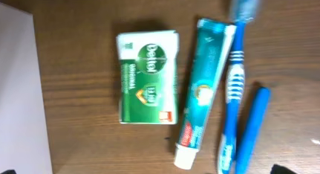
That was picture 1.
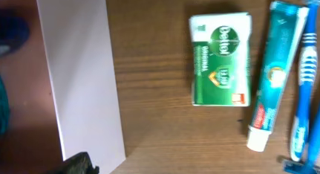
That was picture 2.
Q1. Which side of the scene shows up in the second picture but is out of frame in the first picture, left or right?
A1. left

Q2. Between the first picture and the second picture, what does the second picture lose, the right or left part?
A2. right

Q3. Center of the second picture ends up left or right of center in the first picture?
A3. left

